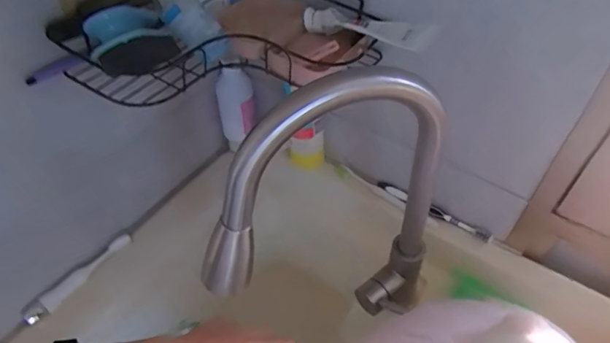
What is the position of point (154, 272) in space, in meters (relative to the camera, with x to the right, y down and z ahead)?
(-0.228, 0.153, 0.700)

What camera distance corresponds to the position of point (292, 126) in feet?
1.212

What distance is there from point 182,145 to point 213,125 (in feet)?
0.261

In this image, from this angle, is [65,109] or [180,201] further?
[180,201]

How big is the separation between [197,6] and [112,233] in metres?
0.384

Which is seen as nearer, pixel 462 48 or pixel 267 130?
pixel 267 130

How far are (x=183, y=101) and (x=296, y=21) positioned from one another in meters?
0.249

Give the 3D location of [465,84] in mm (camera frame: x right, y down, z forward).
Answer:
(214, -117, 617)

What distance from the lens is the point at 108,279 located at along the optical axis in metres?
0.681

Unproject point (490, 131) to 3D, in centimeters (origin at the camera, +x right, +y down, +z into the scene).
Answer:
(25.8, -5.5, 64.2)

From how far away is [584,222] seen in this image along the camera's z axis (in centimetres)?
58.5

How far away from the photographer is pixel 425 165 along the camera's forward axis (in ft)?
1.583

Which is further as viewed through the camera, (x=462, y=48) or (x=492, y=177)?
(x=492, y=177)

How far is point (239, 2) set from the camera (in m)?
0.623

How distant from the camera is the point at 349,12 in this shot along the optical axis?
58.9cm

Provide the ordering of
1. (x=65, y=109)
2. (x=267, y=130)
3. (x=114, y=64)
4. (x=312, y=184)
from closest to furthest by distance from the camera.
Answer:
(x=267, y=130) → (x=114, y=64) → (x=65, y=109) → (x=312, y=184)

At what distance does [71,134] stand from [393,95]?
429 mm

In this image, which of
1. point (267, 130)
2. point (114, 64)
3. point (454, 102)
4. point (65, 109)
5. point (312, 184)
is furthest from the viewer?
point (312, 184)

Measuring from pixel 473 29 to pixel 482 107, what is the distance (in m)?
0.110

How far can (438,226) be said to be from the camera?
27.44 inches

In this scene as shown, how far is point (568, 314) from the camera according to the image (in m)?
0.629

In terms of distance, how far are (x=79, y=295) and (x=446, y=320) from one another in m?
0.504

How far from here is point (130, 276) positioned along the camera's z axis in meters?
0.690
